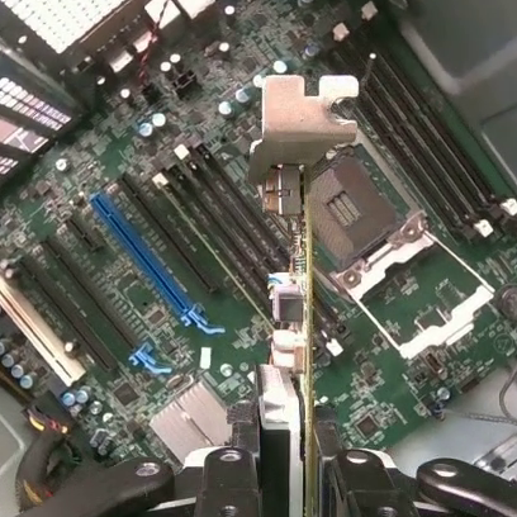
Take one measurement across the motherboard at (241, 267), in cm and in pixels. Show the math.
True size ≈ 30.2 cm
Opposite edges: (70, 409), (444, 100)
Apparent size = √((444 − 70)² + (409 − 100)²) = 485 px
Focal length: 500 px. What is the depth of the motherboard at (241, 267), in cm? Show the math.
Distance = focal length × true size ÷ apparent size = 500 × 30.2 ÷ 485 = 31.1 cm
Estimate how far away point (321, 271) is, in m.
0.31
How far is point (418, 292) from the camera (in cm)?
31.6
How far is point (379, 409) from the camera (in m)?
0.32
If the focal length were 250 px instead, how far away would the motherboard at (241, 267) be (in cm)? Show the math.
Distance = focal length × true size ÷ apparent size = 250 × 30.2 ÷ 485 = 15.6 cm
